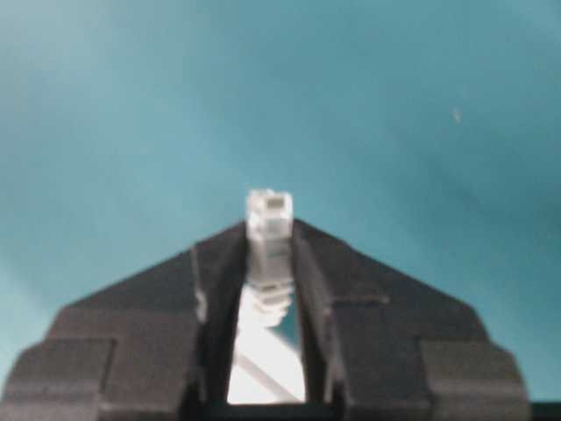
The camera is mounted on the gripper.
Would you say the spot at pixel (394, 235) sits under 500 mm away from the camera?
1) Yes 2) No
1
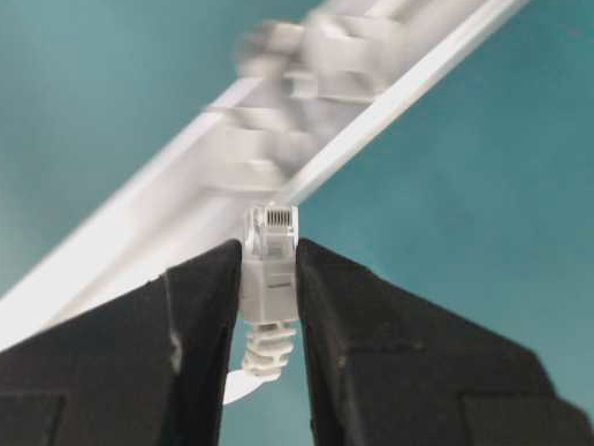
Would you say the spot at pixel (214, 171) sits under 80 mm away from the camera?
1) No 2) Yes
1
